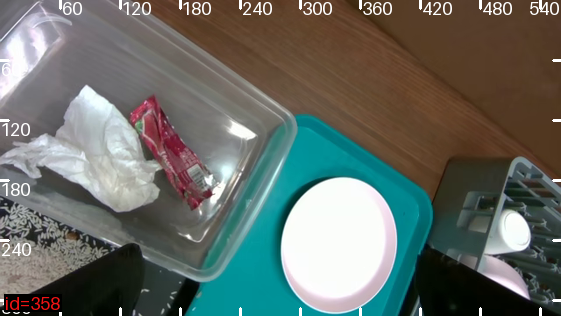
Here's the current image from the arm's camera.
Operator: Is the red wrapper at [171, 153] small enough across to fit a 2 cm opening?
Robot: no
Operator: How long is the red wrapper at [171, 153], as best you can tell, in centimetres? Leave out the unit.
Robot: 12.8
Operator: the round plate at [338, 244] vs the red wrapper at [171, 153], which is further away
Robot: round plate
